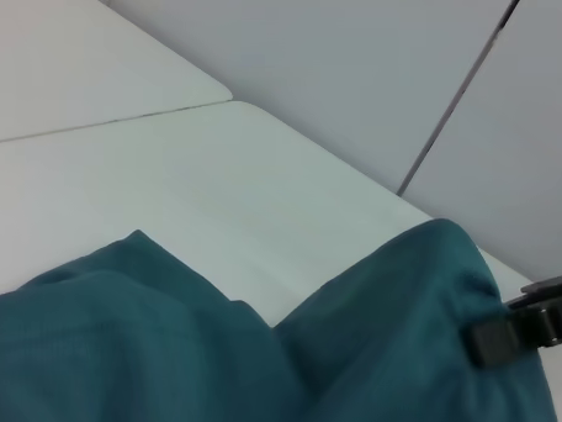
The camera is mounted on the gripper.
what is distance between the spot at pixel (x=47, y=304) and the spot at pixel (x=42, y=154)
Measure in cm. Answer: About 23.2 centimetres
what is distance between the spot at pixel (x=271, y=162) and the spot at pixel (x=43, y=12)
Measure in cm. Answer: About 26.8 centimetres
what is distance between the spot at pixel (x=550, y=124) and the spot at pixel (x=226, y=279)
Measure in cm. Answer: About 36.5 centimetres
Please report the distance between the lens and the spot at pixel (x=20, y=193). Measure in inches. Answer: About 17.1 inches
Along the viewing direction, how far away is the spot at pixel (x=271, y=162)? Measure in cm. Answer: About 65.8 centimetres
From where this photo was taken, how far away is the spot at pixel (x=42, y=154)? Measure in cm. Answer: About 48.3 centimetres
